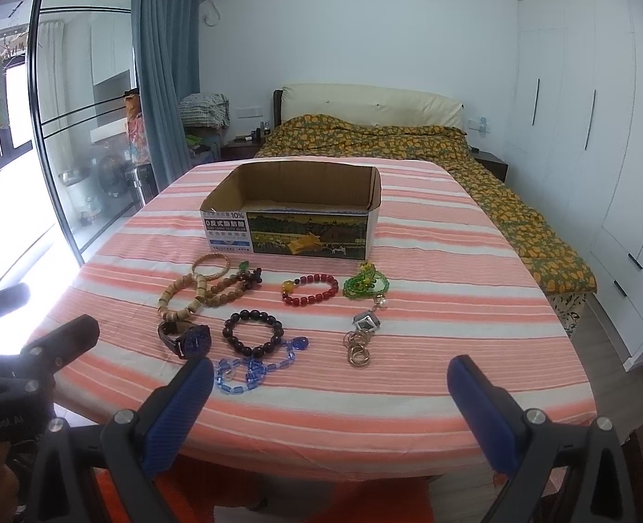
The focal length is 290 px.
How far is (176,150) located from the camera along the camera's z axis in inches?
72.31

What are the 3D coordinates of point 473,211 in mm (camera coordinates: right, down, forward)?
(361, -122, 601)

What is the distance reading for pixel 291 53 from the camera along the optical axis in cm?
211.7

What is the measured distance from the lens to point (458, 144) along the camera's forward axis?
2123mm

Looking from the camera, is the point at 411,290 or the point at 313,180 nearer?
the point at 411,290

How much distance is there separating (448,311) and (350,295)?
0.457 ft

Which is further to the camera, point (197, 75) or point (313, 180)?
point (197, 75)

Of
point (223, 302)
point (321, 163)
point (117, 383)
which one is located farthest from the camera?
point (321, 163)

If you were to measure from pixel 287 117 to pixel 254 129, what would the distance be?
43.7 centimetres

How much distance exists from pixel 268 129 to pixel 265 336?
2.678 m

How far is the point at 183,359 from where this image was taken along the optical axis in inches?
11.33

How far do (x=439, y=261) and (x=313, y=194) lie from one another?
0.990 ft

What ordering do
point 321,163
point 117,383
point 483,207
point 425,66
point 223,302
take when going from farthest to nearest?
point 425,66, point 483,207, point 321,163, point 223,302, point 117,383

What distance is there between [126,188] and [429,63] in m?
3.038

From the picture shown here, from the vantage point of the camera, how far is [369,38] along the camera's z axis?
197.8cm

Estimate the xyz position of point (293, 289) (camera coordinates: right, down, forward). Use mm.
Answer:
(-40, 40, 399)

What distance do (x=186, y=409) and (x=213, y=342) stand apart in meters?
0.252

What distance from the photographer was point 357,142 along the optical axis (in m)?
2.158

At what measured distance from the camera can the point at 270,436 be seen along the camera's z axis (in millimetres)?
227

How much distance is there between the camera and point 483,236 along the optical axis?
51.0cm

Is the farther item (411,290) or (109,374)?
(411,290)

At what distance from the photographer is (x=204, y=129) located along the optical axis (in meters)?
2.271

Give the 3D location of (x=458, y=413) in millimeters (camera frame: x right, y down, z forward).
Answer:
(140, 155, 237)
